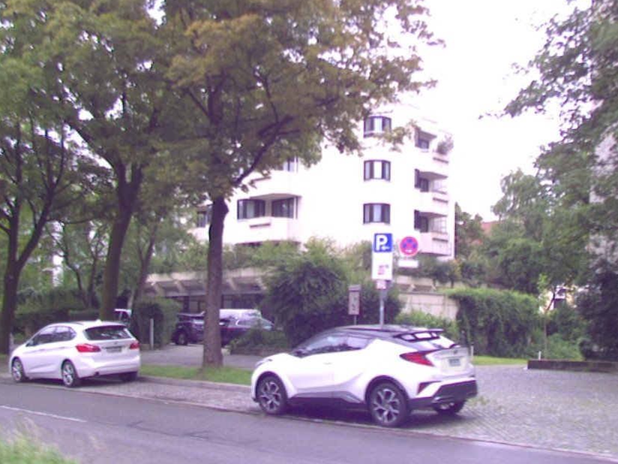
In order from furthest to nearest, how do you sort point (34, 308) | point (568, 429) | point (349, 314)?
1. point (34, 308)
2. point (349, 314)
3. point (568, 429)

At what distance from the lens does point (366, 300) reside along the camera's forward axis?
25857 mm

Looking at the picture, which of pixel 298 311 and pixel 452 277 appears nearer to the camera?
pixel 298 311

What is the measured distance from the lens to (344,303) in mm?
26667

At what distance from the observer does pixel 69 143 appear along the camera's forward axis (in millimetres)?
33853

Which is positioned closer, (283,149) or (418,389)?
(418,389)

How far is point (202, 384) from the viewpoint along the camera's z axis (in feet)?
57.9

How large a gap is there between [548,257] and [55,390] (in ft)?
145

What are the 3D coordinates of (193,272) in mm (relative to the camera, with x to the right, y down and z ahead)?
(-7081, 2461, 46486)

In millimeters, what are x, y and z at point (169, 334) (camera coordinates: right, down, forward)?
(-6653, 4758, 35802)

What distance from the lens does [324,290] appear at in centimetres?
2778

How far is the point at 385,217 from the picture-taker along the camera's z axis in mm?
49966

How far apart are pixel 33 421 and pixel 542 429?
7.65 metres

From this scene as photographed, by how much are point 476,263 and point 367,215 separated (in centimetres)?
1068

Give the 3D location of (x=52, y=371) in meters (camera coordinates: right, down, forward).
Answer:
(-6.36, 3.37, 18.70)

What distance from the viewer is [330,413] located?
42.7 feet

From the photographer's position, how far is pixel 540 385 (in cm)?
1611

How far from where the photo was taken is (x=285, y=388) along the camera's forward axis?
12776 mm

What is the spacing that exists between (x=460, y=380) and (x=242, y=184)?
30.3ft

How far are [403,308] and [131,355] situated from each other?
11.3 metres

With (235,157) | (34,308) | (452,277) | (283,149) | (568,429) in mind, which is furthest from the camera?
(452,277)

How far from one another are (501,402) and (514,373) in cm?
609

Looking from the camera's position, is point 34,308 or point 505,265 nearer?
point 34,308
